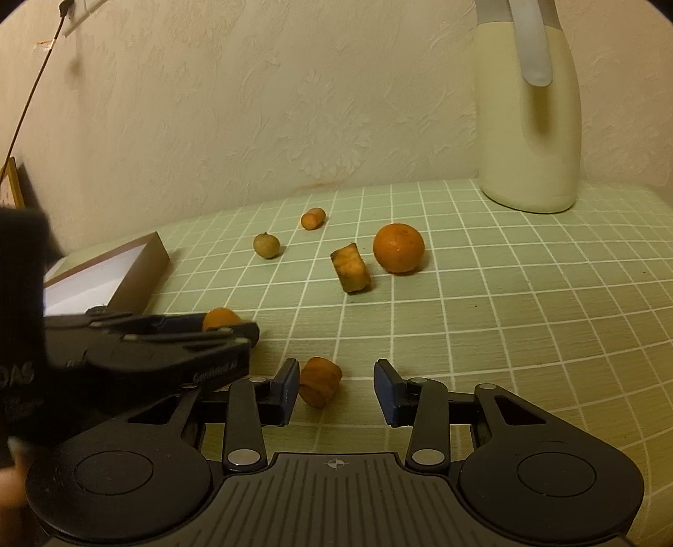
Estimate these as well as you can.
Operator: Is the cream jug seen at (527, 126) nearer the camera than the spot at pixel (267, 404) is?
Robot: No.
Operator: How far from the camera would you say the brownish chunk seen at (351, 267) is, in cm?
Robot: It's roughly 23cm from the lens.
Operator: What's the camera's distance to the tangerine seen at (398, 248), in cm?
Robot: The camera is 24cm from the tangerine seen at (398, 248).
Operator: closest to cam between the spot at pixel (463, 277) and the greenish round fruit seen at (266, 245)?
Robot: The spot at pixel (463, 277).
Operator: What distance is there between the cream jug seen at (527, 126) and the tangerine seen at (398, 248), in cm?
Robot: It's about 19cm.
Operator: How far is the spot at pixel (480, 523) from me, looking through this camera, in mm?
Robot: 38mm, roughly.
